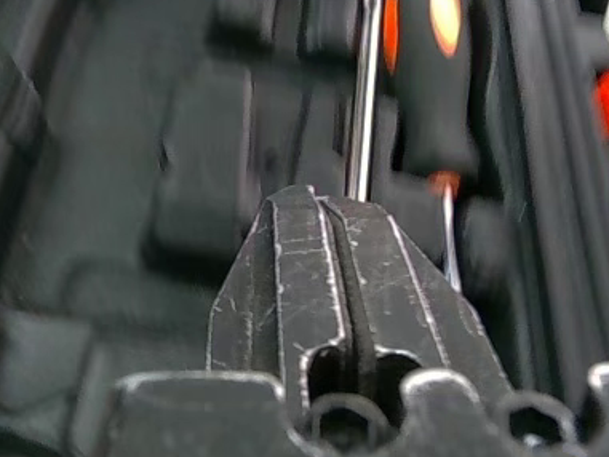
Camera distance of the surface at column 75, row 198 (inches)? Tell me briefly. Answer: Along the camera's viewing axis, the surface at column 75, row 198 is 5.9 inches out.
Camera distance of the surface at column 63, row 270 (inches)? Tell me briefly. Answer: Along the camera's viewing axis, the surface at column 63, row 270 is 5.5 inches out.
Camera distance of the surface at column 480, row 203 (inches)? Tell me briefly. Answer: Along the camera's viewing axis, the surface at column 480, row 203 is 6.1 inches out.
